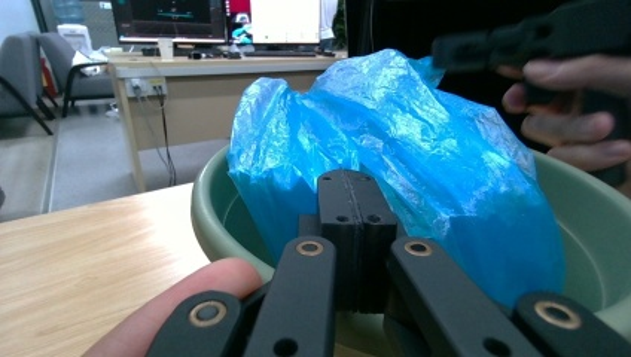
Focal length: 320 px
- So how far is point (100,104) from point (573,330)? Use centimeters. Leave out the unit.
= 449.3
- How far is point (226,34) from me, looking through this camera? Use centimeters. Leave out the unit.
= 204.8
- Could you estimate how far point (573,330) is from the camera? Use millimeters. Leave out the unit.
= 53
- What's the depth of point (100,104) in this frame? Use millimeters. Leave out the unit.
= 3678
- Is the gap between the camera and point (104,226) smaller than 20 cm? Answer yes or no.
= no
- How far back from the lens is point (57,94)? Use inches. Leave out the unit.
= 143.9
